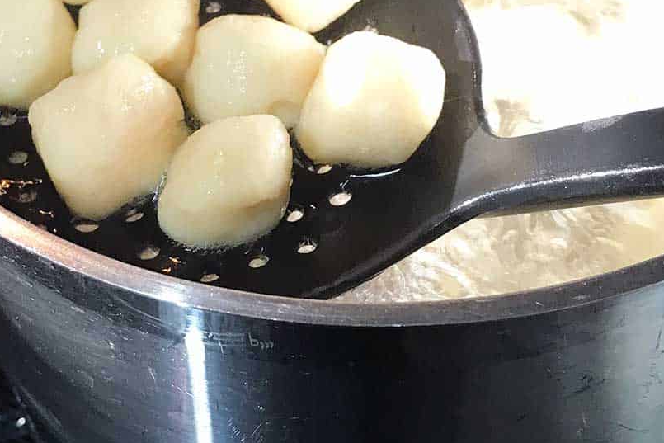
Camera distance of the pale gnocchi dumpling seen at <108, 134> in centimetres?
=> 29.5cm
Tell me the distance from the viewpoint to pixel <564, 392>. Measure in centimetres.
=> 25.9cm
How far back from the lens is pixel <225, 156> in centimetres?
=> 29.1cm
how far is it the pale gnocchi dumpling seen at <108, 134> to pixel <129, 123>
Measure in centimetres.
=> 0.5cm
